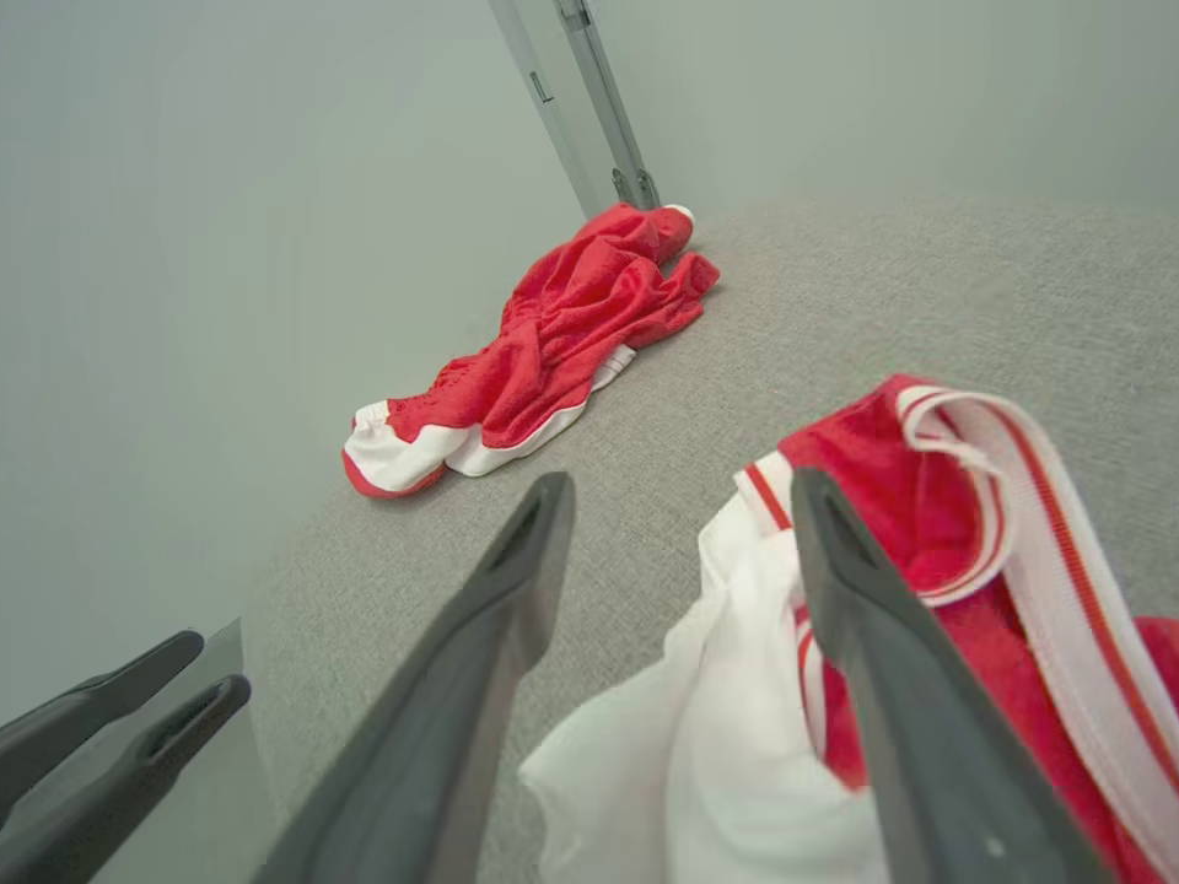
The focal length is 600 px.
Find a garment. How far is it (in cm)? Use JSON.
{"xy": [596, 305], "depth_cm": 33.4}
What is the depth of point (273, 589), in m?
0.34
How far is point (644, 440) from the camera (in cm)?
28.5
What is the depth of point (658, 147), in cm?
101.4
